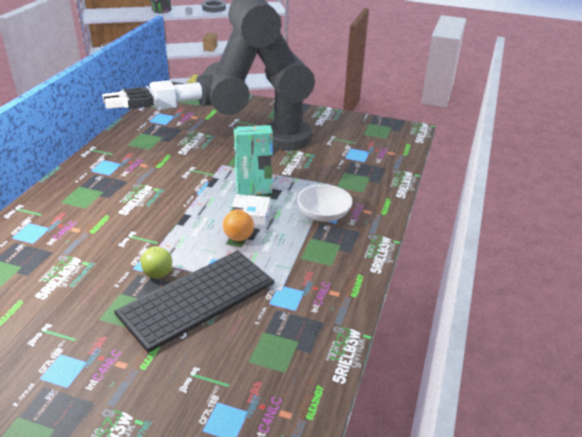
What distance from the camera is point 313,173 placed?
1629 mm

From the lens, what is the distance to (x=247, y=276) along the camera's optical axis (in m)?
1.254

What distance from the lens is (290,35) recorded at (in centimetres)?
453.1

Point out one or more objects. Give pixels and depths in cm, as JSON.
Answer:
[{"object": "box", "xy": [254, 159], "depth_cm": 147.6}]

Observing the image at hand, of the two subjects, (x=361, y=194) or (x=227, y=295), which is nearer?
(x=227, y=295)

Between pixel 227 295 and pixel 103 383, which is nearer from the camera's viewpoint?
pixel 103 383

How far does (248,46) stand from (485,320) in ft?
4.243

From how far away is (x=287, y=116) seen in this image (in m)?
1.692

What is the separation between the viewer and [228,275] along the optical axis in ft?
4.116

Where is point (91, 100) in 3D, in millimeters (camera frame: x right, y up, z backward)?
(-572, 337, -1709)

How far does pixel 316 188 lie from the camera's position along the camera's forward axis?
4.926 feet

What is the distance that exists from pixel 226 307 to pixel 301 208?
1.139 feet

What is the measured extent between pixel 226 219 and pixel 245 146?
0.686 feet

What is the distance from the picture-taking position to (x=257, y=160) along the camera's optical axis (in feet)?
4.852

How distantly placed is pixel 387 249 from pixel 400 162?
40.5 centimetres

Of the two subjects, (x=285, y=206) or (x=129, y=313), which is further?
(x=285, y=206)

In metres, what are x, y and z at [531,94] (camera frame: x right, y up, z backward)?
(1.519, 0.784, -3.767)

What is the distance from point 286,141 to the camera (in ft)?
5.598
